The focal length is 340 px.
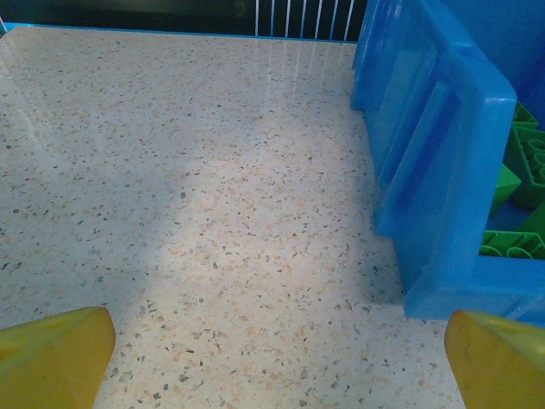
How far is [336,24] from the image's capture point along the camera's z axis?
0.409m

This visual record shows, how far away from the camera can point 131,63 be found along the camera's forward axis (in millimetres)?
329

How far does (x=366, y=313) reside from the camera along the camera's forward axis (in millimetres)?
172

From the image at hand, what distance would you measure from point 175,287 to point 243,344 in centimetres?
4.7

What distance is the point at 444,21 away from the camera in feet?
0.466

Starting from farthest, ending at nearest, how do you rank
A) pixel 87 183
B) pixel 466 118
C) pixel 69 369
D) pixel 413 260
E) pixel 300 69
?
pixel 300 69
pixel 87 183
pixel 413 260
pixel 466 118
pixel 69 369

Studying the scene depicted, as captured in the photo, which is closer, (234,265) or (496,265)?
(496,265)

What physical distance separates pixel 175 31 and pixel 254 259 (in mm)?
347

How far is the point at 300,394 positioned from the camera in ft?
0.476

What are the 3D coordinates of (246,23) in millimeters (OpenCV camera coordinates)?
(-32, -221, 408)

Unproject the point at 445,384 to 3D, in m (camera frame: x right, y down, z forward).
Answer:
(0.079, 0.082, 0.151)

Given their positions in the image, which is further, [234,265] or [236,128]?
[236,128]

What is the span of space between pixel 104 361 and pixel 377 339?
0.123 m

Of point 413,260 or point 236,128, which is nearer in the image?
point 413,260

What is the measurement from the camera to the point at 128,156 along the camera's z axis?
0.785 ft

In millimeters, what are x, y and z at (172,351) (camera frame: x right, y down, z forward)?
(-46, 68, 154)

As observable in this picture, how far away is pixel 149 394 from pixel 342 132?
220 millimetres

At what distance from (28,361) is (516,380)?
9.6cm

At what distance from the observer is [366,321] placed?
0.554 ft

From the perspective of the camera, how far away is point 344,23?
408 mm

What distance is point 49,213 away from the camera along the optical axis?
0.663ft

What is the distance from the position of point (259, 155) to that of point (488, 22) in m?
0.199

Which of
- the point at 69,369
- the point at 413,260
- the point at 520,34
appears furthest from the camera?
the point at 520,34
